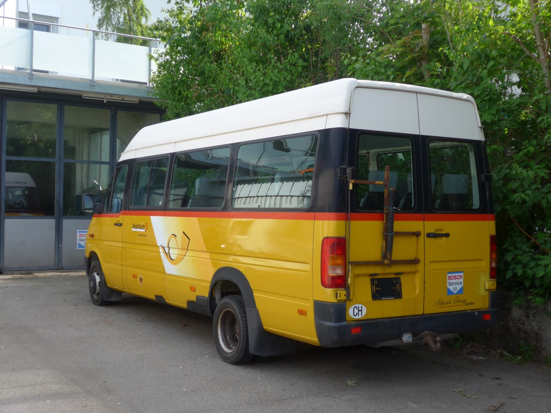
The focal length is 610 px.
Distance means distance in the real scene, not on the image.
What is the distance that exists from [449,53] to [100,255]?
5804 mm

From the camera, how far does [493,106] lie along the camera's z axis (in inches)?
263

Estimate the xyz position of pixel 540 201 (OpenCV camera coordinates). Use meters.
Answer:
(2.80, -0.05, 6.42)

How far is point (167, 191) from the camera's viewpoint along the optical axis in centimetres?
745

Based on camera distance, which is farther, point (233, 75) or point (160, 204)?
point (233, 75)

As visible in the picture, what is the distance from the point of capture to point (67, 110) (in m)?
14.0

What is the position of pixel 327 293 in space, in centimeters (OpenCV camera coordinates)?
(42, 70, 491)

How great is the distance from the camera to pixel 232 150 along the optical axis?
636 cm

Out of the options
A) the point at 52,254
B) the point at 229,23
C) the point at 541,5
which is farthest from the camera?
the point at 52,254

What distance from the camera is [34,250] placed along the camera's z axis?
13.5m

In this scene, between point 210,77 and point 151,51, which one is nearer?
point 210,77

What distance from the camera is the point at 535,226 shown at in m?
6.80

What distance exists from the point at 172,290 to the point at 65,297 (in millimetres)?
3961

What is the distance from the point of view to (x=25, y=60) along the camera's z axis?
12.6m

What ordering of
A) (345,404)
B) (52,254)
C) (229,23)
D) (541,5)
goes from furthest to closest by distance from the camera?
(52,254) → (229,23) → (541,5) → (345,404)

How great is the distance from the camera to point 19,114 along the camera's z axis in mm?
13445

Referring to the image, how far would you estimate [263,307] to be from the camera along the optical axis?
223 inches

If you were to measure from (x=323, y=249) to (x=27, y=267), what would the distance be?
1037 centimetres

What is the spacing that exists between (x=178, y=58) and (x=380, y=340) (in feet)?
27.0

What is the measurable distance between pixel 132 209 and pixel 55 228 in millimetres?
6169

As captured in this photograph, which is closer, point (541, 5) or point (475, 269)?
point (475, 269)

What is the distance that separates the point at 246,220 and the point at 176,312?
12.5 feet

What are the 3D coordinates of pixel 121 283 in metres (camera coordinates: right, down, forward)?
(-2.18, 1.10, 8.63)
